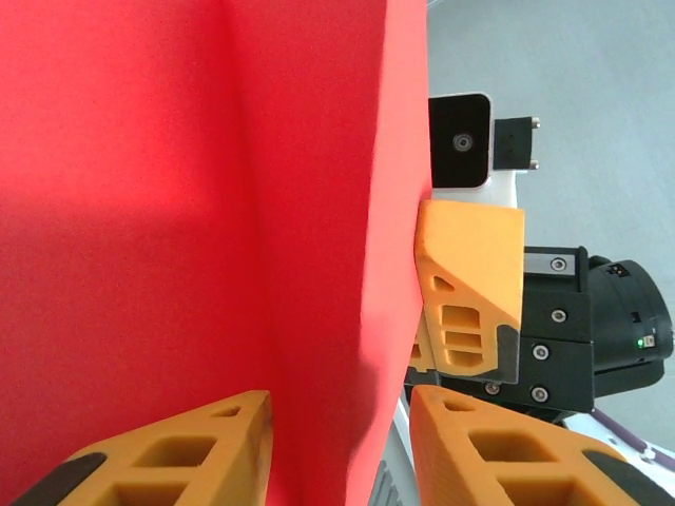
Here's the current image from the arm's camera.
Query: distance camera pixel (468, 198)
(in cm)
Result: It's 18.6 centimeters away.
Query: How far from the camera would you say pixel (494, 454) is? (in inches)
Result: I'd estimate 2.8 inches.
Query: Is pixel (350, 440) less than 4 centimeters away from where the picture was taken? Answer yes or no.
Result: no
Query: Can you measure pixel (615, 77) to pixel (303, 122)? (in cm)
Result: approx 73.8 centimeters
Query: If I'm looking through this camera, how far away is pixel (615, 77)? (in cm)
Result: I'd estimate 62.4 centimeters.
